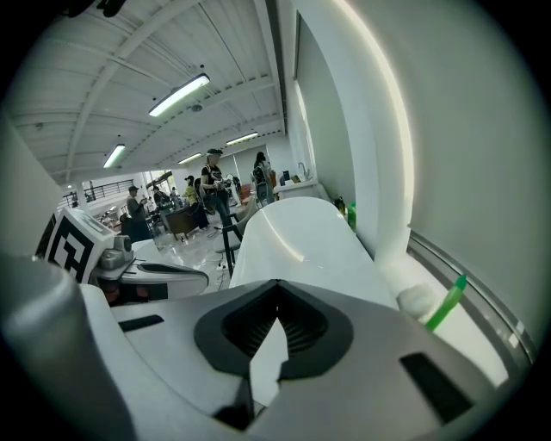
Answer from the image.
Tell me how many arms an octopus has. An octopus has eight arms.
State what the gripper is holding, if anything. The gripper doesn't appear to be holding any clear object.
How far away does pixel (184, 225) sit from the point where this was shot? Answer in cm. 282.3 centimetres
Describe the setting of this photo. It is a large, bright indoor room with a white beamed ceiling and several people in the background.
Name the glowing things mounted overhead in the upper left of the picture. Ceiling lights
